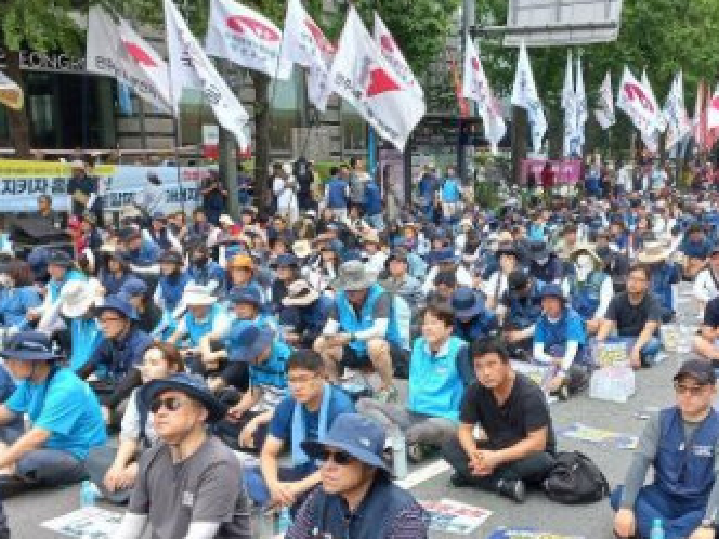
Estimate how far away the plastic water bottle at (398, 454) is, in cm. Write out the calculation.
Endpoints: (393, 429), (404, 479)
Real span ≈ 40.0 cm
Span in pixels = √((404 - 393)² + (479 - 429)²) = 51 px
Focal length ≈ 970 px
Depth = focal length · real span / span in pixels = 970 · 40.0 / 51 = 760.8 cm
